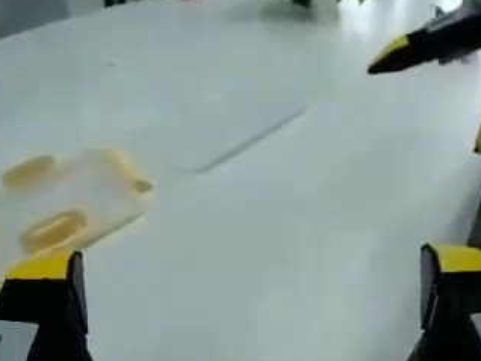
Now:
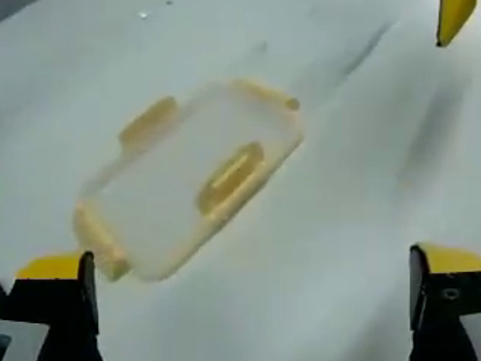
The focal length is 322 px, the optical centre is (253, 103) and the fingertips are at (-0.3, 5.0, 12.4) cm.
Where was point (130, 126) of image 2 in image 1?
[10, 171]
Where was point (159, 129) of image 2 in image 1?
[36, 179]
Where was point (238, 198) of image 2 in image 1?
[59, 249]
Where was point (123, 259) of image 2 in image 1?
out of view
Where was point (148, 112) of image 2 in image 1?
[25, 164]
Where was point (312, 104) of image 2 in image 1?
[165, 187]
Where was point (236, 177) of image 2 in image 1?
[57, 233]
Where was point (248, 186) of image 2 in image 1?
[72, 242]
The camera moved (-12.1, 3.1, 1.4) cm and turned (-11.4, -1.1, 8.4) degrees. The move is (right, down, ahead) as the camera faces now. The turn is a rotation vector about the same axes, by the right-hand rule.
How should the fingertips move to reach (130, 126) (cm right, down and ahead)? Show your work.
In image 1: (10, 171)
Lens distortion: too large to triangulate
Depth by eye ≈ 23.8 cm
Right of the camera ≈ -9.5 cm
Down from the camera ≈ 1.8 cm
Offset = (right, down, depth) - fingertips = (-9.5, 1.8, 23.8) - (-0.3, 5.0, 12.4) = (-9.2, -3.2, 11.4) cm
Between the fingers? no
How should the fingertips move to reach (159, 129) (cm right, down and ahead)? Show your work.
In image 1: (36, 179)
Lens distortion: too large to triangulate
Depth by eye ≈ 26.6 cm
Right of the camera ≈ -8.0 cm
Down from the camera ≈ 2.2 cm
Offset = (right, down, depth) - fingertips = (-8.0, 2.2, 26.6) - (-0.3, 5.0, 12.4) = (-7.7, -2.8, 14.2) cm
Between the fingers? no
